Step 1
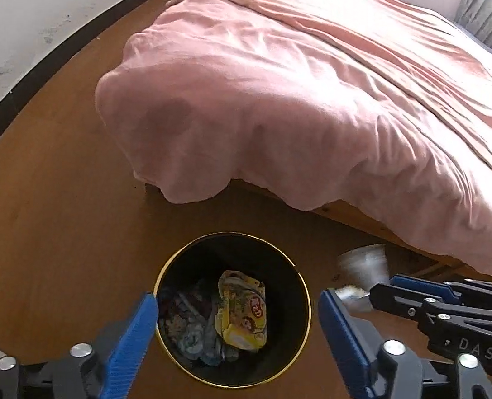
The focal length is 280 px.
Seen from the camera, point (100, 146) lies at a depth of 72.4 cm.
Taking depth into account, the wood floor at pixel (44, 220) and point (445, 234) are 95.2 cm apart.
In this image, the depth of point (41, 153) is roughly 65.6 cm.
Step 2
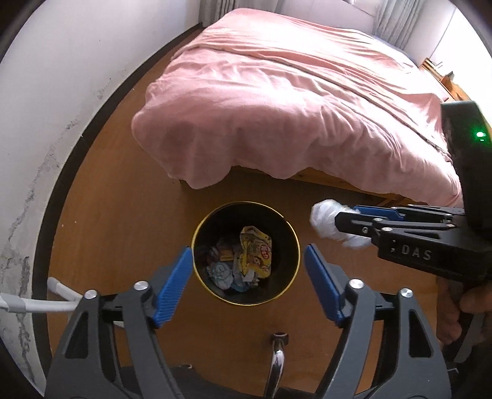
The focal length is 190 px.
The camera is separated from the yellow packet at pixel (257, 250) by 53.4 cm.
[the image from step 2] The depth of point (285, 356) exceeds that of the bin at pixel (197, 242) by 7.5 cm.
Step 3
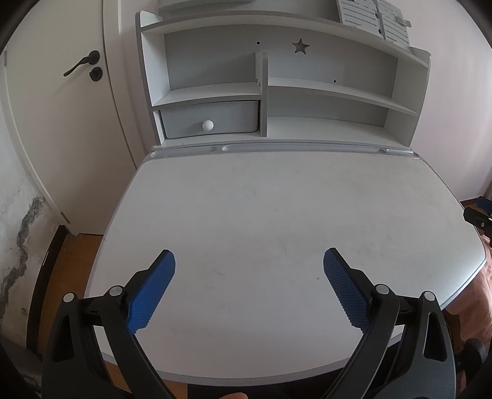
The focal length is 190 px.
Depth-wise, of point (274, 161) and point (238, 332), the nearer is point (238, 332).
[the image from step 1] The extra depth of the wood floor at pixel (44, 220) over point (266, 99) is 24.4 cm.
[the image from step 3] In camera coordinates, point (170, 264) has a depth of 10.4 cm.
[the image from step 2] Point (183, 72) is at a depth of 38.2 cm.
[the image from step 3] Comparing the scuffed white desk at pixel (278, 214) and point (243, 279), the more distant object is the scuffed white desk at pixel (278, 214).
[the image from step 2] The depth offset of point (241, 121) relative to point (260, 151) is -7.4 cm.
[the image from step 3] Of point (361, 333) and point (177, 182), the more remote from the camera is point (177, 182).
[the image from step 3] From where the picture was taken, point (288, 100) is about 50.1 cm away.
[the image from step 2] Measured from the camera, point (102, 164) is 68.6 cm away.
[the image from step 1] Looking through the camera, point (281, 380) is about 55.7 cm away.
